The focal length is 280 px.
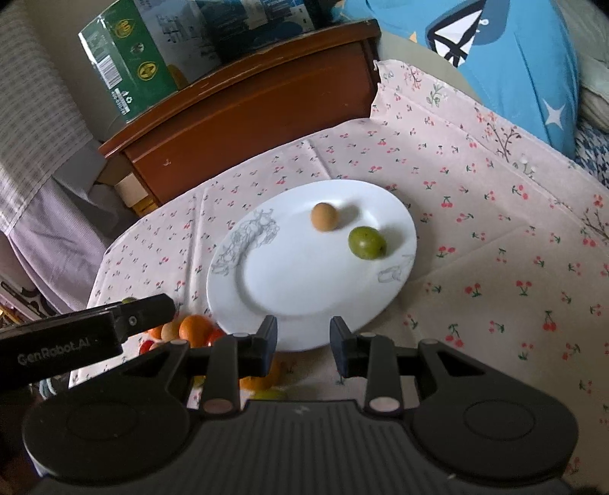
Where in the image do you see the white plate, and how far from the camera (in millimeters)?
(267, 282), 258 millimeters

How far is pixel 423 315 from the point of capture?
0.187 metres

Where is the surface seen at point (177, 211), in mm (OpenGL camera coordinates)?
(-203, 73, -433)

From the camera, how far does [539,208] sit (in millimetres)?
176

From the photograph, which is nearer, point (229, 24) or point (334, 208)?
point (334, 208)

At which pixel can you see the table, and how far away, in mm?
(495, 267), 183 mm

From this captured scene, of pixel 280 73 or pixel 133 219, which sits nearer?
pixel 280 73

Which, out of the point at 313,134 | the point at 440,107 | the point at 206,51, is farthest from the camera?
the point at 206,51

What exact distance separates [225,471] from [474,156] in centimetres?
31.4

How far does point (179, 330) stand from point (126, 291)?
18.7 centimetres

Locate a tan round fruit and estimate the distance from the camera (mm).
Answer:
(324, 216), 268 mm

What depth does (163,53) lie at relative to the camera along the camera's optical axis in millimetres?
296

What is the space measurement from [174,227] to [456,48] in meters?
0.432

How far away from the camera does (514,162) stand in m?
0.184

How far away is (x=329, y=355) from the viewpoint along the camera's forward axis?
19.3 cm

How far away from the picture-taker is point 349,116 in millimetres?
421

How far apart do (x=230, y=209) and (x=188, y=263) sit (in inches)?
3.71

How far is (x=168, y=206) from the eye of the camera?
1.488ft

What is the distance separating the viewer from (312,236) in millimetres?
278

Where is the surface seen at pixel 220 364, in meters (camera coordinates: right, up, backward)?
(-0.023, -0.031, -0.074)
